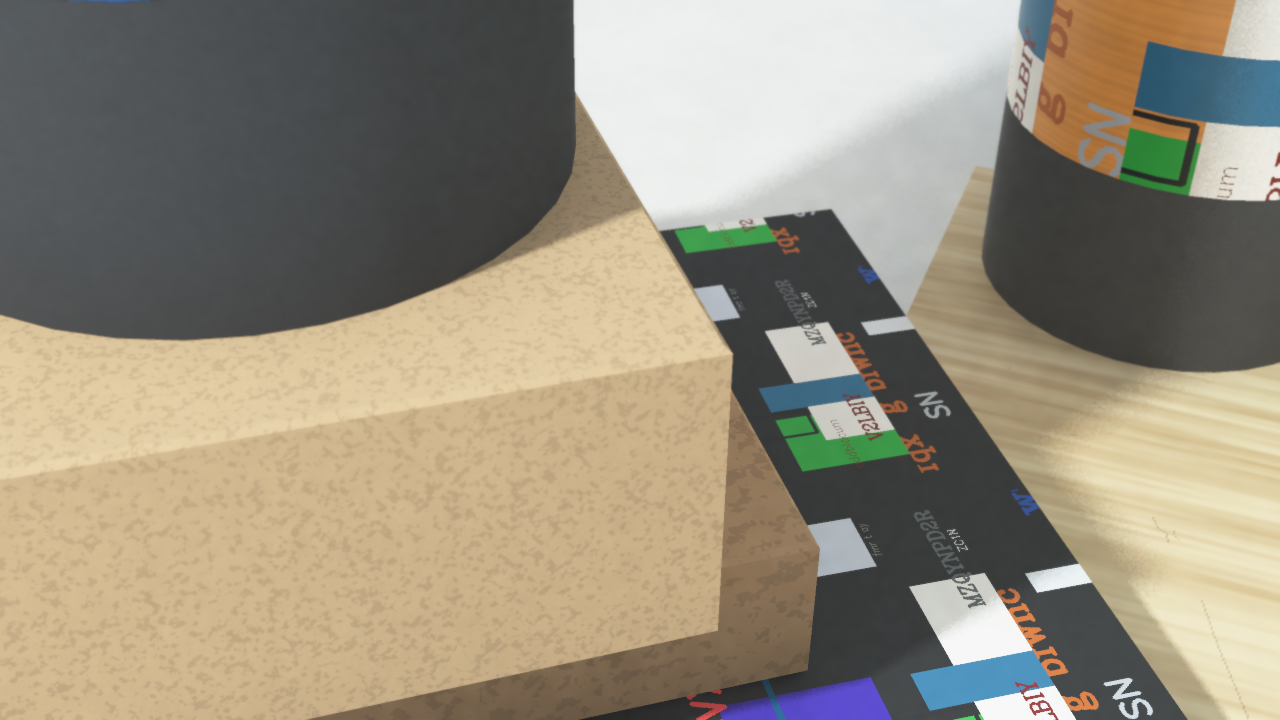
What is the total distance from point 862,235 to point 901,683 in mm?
157

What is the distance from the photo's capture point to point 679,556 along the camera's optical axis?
194mm

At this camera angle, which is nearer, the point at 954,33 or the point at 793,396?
the point at 793,396

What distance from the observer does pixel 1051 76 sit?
0.310 m

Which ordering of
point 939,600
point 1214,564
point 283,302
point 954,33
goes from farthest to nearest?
point 954,33 > point 1214,564 > point 939,600 > point 283,302

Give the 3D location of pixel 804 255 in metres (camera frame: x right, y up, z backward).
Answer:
(0.033, 0.021, -0.326)

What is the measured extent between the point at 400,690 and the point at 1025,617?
0.101 meters

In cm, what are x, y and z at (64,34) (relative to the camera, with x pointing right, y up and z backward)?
(-5.6, 3.2, -15.7)

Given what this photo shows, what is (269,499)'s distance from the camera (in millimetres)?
171

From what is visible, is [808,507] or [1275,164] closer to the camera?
[808,507]

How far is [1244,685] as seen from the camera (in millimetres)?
255

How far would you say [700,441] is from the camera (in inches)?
7.26

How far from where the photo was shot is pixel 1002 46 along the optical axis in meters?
0.452

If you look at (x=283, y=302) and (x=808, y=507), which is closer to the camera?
(x=283, y=302)

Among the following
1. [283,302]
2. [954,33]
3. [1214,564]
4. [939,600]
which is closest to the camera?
[283,302]

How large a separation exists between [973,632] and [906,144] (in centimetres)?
19.1

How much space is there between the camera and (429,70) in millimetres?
171

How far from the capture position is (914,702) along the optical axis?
229 millimetres

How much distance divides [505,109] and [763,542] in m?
0.071

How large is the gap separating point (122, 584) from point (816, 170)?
0.253 m

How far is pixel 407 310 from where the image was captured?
0.601 feet

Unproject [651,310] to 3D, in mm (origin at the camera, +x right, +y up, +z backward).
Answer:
(1, 6, -184)

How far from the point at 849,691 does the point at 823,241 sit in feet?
0.404
